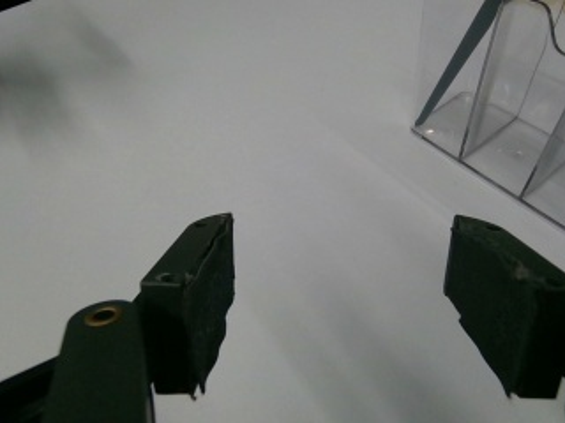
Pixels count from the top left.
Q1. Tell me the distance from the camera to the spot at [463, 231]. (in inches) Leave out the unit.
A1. 3

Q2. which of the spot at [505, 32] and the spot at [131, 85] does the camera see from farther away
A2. spot at [131, 85]

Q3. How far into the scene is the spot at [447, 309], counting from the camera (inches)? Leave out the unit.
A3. 7

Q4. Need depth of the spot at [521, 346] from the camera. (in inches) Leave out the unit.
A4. 3

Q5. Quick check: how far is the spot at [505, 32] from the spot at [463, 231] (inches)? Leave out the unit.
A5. 5

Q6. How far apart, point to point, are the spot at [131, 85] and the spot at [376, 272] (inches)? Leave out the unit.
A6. 11

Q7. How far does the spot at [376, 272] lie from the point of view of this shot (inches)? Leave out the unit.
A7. 8

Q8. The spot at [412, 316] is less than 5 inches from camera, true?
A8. No.

